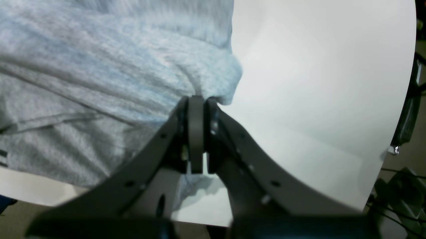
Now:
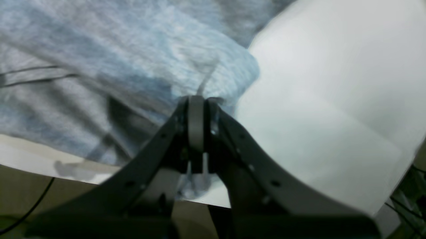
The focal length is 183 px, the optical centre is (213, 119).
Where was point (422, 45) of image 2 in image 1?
[340, 69]
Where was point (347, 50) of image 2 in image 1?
[277, 81]
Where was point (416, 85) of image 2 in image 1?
[348, 99]
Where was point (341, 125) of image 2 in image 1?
[292, 139]
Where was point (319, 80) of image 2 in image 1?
[261, 105]
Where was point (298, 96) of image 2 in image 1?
[247, 120]
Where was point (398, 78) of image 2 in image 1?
[330, 96]
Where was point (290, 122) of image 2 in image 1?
hidden
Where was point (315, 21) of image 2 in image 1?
[245, 65]
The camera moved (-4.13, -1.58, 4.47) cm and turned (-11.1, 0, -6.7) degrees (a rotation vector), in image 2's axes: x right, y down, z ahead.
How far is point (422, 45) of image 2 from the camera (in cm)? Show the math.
In image 1: (340, 69)
Lens distortion: too large to triangulate
Estimated depth ≈ 19.7 cm
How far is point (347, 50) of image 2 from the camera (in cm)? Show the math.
In image 1: (277, 81)
Lens distortion: small
With the camera's turn undone = (277, 81) rotated by (11.1, 0, 6.7) degrees = (287, 50)
Parallax in x = 287 - 347 = -60 px
Pixels from centre = 287 - 213 = 74 px
Depth = (focal length · move right - pixels from centre · move ahead) / parallax = (183 · (-4.13) - 74 · 4.47) / (-60) = (-755.79 - 330.78) / (-60) = -1086.57 / (-60) = 18.1 cm
